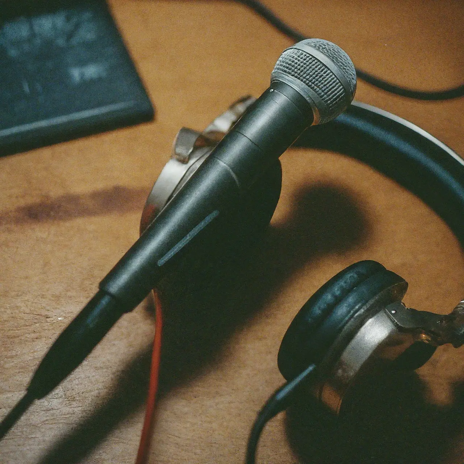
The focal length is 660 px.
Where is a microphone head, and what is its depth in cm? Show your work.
Position in the image: (319, 76)
Endpoints: (289, 48), (347, 106)
Apparent span = √((347 − 289)² + (106 − 48)²) = 82 px
True span ≈ 5.0 cm
Distance from the camera = focal length × true span / apparent span = 660 × 5.0 / 82 = 40.2 cm
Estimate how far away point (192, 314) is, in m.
0.459
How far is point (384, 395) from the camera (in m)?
0.436
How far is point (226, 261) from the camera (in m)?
0.442
